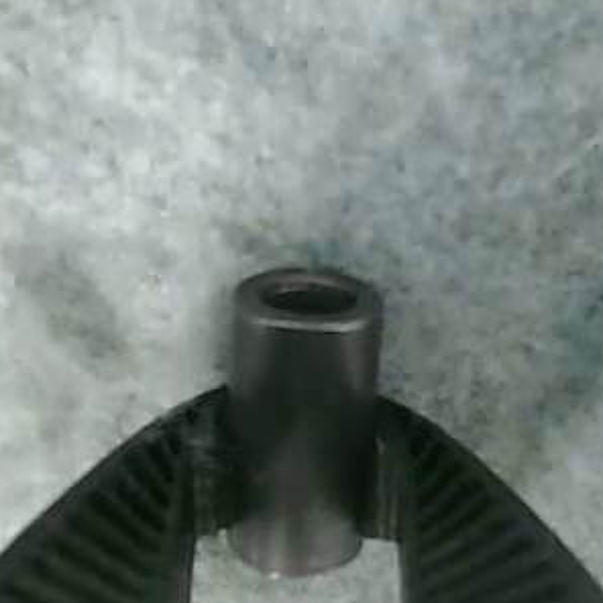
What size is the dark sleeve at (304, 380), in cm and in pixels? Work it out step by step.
Physical span ≈ 3.8 cm
Opposite edges: (304, 267), (304, 575)
Apparent span = 575 - 267 = 308 px
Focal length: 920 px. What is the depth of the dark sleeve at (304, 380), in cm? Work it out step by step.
Distance = focal length * physical span / apparent span = 920 * 3.8 / 308 = 11.4 cm
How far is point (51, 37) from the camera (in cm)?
10.6
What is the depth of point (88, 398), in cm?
12.2
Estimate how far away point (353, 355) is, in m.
0.105
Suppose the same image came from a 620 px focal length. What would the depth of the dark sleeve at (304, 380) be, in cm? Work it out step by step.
Distance = focal length * physical span / apparent span = 620 * 3.8 / 308 = 7.6 cm
